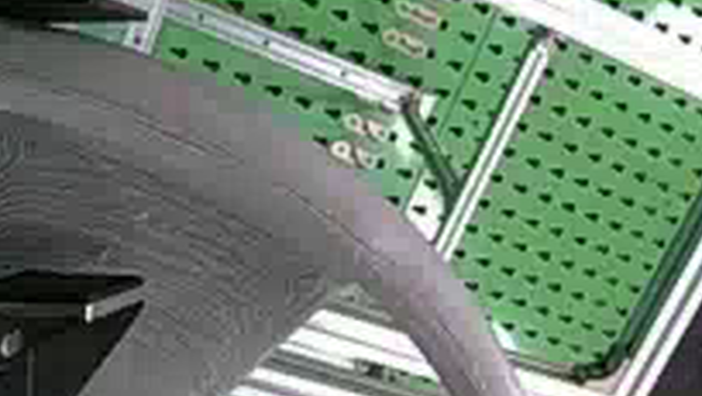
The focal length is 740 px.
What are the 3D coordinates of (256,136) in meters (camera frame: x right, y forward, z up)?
(-0.017, 0.138, 0.011)

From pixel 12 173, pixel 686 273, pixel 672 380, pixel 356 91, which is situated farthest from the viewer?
pixel 672 380

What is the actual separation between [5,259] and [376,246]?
0.265ft

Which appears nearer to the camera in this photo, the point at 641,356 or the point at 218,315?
the point at 218,315

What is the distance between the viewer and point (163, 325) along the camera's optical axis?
6.67 inches

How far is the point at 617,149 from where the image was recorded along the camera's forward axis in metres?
1.251

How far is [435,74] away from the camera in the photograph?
3.894ft

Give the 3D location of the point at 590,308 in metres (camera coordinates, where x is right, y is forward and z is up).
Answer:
(0.449, 1.359, -0.206)

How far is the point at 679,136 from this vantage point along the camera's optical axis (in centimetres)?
124.7

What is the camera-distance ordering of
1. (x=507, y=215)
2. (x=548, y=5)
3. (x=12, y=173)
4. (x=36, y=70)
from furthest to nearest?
(x=507, y=215), (x=548, y=5), (x=12, y=173), (x=36, y=70)

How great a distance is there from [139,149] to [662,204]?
130.7cm

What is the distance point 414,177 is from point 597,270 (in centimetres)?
39.3

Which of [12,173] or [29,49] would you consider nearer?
[29,49]

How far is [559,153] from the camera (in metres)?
1.246

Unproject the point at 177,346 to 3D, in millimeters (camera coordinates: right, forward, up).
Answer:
(-37, 172, -32)

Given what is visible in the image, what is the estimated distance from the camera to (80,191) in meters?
0.158

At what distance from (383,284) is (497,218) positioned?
1.164 metres

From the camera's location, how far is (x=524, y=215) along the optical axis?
1.283 m

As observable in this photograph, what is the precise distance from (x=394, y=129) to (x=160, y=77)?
108.6 cm

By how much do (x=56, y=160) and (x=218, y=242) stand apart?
3.5cm

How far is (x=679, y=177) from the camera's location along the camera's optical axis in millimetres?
1276

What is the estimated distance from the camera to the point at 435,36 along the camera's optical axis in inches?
45.88

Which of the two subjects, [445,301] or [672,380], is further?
[672,380]
